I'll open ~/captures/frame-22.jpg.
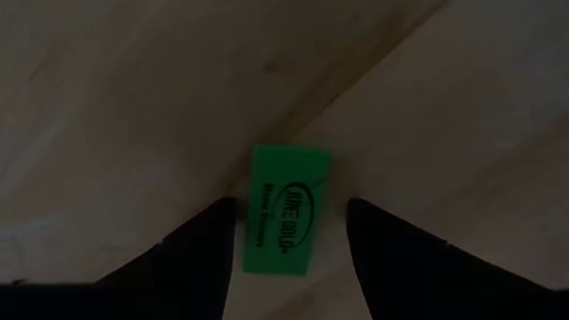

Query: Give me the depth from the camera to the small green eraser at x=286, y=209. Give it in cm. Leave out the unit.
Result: 11.0
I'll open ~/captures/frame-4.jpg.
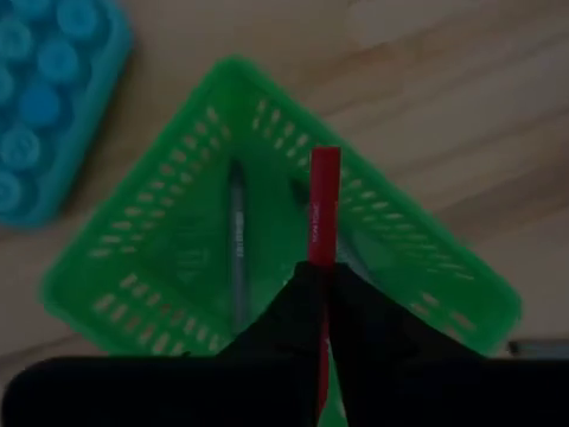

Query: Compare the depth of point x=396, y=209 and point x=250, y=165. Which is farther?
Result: point x=250, y=165
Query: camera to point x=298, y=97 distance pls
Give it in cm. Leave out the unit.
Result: 19.4
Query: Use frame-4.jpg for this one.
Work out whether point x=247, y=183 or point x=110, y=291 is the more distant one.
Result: point x=247, y=183
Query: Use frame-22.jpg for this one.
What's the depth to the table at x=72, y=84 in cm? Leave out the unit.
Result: 9.1
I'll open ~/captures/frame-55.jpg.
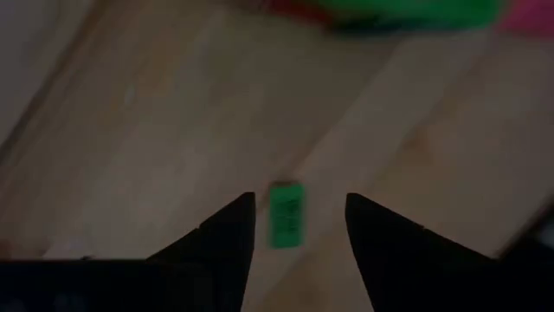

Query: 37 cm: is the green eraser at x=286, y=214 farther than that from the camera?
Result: no
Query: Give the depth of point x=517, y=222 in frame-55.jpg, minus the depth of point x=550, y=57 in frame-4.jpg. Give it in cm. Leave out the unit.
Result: 4.3
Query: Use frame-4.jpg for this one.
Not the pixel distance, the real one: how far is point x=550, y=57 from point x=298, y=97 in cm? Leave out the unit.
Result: 14.0
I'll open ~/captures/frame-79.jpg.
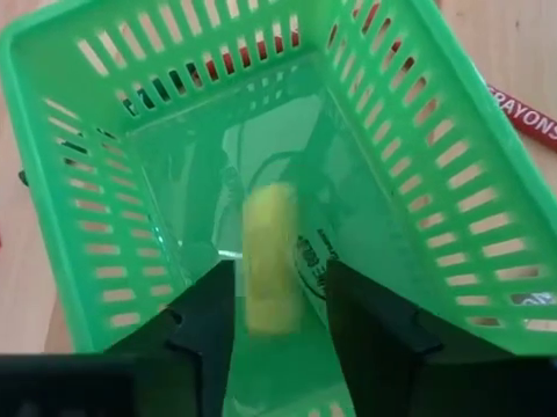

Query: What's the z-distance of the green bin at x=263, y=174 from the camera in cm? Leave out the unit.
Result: 14.7
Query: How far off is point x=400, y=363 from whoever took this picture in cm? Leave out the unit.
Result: 6.7
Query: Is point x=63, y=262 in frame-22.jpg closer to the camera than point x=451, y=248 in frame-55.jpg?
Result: no
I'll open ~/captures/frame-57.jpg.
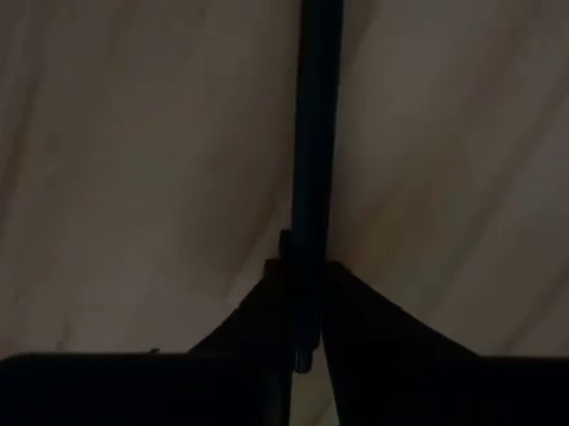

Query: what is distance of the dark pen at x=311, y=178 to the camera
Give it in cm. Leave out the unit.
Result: 9.2
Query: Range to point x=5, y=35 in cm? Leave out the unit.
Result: 8.3
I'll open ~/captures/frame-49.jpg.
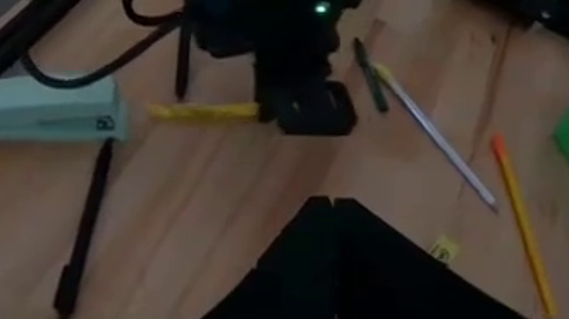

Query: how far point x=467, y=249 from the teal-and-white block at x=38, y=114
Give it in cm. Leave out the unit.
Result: 35.5
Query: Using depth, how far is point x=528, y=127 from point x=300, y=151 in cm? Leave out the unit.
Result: 24.5
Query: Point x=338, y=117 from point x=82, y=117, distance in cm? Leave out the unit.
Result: 19.4
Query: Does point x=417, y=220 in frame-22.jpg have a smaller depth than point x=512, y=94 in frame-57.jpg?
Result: no
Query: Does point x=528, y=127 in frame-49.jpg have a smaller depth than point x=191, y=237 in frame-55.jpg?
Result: no
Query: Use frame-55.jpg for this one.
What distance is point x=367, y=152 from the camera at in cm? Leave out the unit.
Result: 19.4
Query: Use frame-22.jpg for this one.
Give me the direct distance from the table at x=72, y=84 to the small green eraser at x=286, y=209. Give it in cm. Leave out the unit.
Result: 6.9
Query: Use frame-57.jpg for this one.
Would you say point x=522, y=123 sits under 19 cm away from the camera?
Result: yes
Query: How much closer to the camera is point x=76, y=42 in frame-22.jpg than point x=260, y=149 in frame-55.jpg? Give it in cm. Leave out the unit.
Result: 9.2
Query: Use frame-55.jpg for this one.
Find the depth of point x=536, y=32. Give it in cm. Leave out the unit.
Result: 18.6
